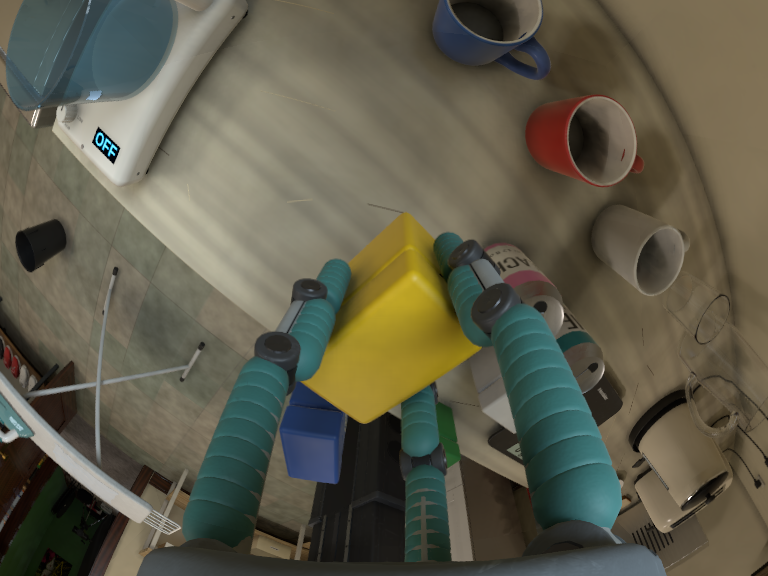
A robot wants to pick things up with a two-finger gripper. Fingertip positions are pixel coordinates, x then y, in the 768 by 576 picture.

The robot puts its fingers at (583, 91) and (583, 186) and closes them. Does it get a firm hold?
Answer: Yes

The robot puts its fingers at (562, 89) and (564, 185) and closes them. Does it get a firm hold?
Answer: Yes

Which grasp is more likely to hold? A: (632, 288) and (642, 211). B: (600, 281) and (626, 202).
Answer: A

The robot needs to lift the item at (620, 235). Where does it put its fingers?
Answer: [[626, 286], [660, 215]]

